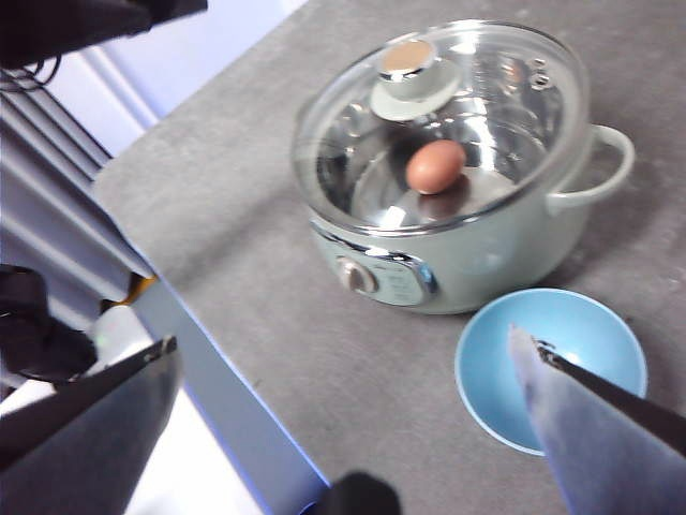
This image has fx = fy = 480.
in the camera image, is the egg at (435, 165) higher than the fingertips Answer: Yes
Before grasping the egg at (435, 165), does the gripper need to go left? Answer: No
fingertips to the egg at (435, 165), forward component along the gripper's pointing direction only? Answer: 317 millimeters
